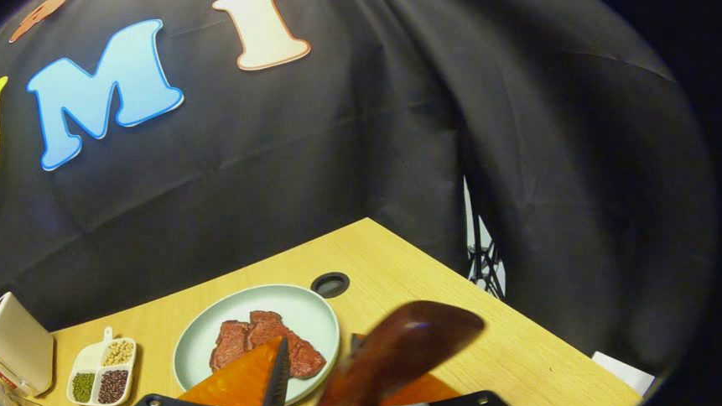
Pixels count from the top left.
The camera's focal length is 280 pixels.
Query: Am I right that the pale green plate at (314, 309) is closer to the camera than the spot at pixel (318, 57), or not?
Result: Yes.
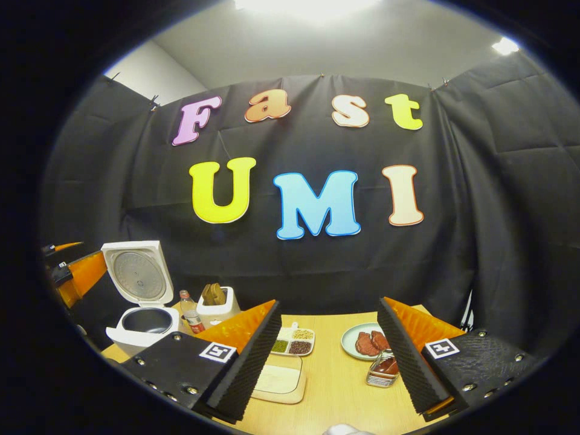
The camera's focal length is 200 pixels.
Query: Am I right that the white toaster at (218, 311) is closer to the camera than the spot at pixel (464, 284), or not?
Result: Yes.
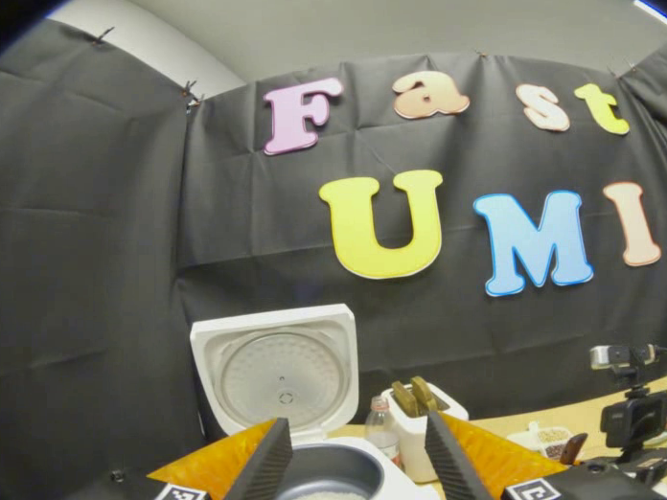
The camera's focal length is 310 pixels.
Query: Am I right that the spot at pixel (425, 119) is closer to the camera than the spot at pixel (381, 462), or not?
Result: No.
